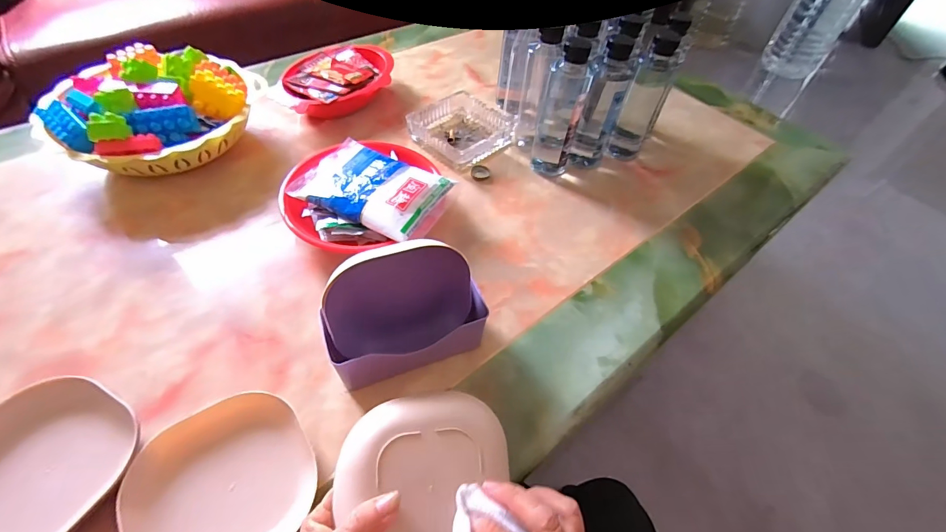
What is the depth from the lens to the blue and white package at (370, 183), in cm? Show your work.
Edges: (304, 173), (431, 227)
True size parallel to the image plane: about 16.3 cm
Size in the image = sqrt((431 - 304)^2 + (227 - 173)^2) = 138 px
Focal length: about 420 px
Distance = focal length * true size / size in the image = 420 * 16.3 / 138 = 49.6 cm
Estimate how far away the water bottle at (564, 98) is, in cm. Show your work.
Edges: (580, 36), (540, 174)
True size parallel to the image plane: about 19.2 cm
Size in the image = sqrt((580 - 540)^2 + (174 - 36)^2) = 144 px
Distance = focal length * true size / size in the image = 420 * 19.2 / 144 = 56.0 cm
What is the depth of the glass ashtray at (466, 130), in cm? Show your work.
Edges: (422, 148), (504, 111)
True size parallel to the image plane: about 13.6 cm
Size in the image = sqrt((504 - 422)^2 + (148 - 111)^2) = 90 px
Distance = focal length * true size / size in the image = 420 * 13.6 / 90 = 63.5 cm
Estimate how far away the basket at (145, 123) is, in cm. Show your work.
Edges: (37, 101), (247, 125)
True size parallel to the image plane: about 27.4 cm
Size in the image = sqrt((247 - 37)^2 + (125 - 101)^2) = 211 px
Distance = focal length * true size / size in the image = 420 * 27.4 / 211 = 54.5 cm
